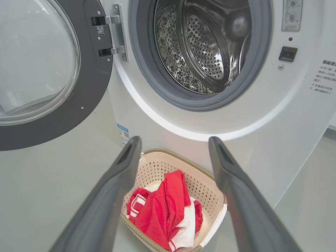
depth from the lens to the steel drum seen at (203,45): 676 millimeters.
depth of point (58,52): 343 millimeters.
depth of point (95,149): 724 millimeters.
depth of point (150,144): 574 millimeters.
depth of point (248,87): 314 millimeters.
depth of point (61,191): 564 millimeters.
